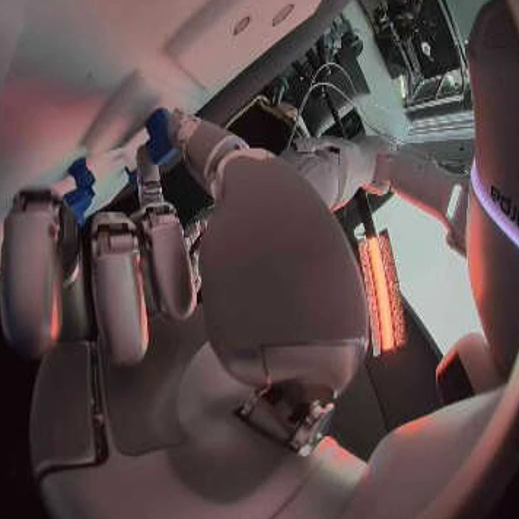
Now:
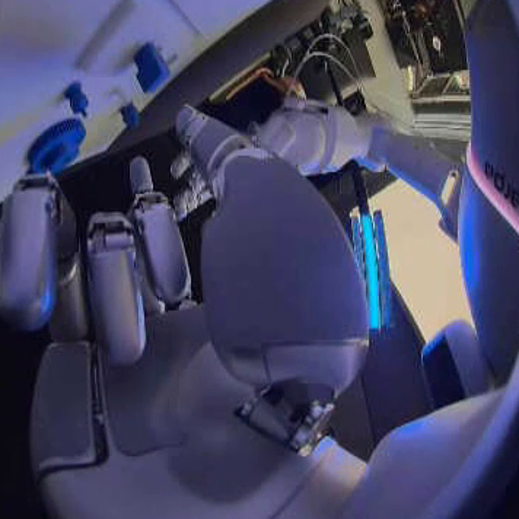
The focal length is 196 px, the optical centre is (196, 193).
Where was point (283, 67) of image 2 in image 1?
[279, 94]
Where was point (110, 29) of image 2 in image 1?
[115, 107]
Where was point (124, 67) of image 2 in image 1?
[130, 137]
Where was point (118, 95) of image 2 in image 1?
[124, 159]
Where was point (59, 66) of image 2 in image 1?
[60, 149]
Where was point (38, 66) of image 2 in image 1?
[38, 155]
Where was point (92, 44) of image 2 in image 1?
[96, 123]
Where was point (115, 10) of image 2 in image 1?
[121, 86]
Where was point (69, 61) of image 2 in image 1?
[71, 143]
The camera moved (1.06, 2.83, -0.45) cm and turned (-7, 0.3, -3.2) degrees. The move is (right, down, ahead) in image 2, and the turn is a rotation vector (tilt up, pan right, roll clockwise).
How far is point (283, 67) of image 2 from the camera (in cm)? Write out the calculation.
In image 1: (279, 94)
Lens distortion: too large to triangulate
Depth ≈ 116.5 cm
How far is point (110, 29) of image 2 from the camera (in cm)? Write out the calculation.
In image 1: (115, 107)
Lens distortion: too large to triangulate
Depth ≈ 9.7 cm
